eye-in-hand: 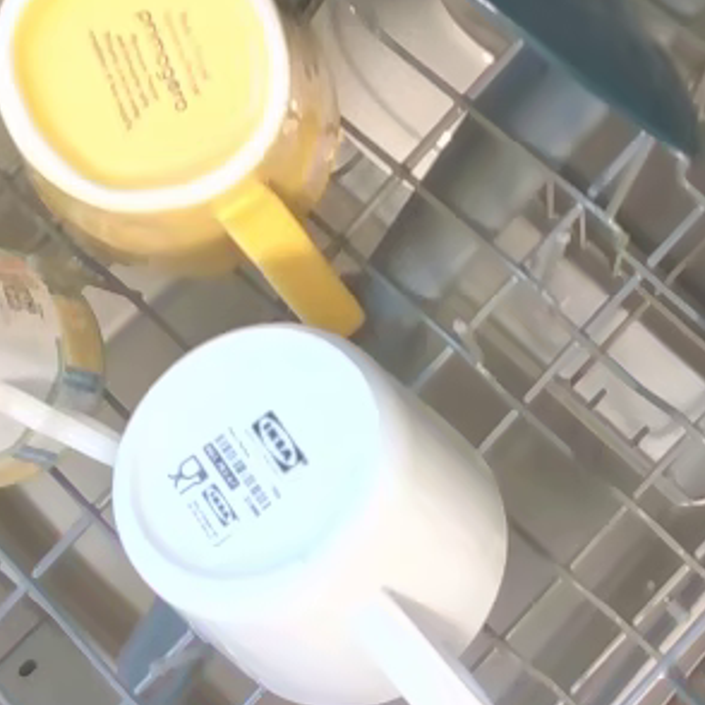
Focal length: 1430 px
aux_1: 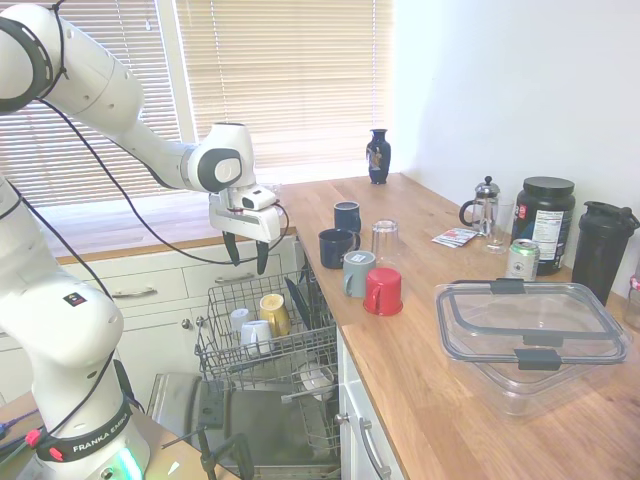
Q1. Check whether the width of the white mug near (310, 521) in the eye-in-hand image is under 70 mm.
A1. no

